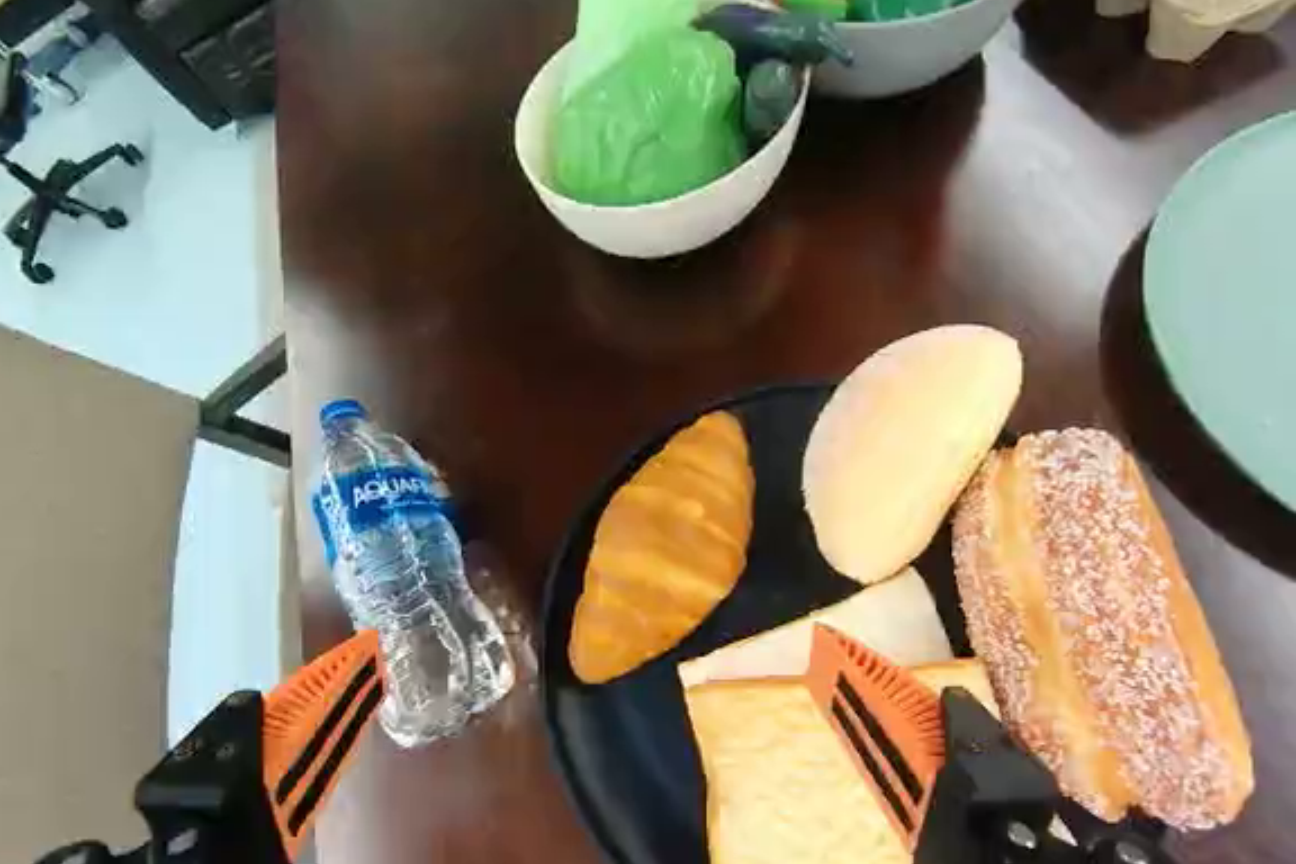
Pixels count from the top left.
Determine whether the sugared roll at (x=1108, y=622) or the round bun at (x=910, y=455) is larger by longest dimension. the sugared roll
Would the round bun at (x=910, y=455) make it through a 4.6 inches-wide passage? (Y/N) Y
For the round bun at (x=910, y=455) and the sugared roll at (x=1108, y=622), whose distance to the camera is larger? the round bun
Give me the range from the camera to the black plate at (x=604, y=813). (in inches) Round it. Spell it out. nine inches
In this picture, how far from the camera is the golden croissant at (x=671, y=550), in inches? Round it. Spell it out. nine inches
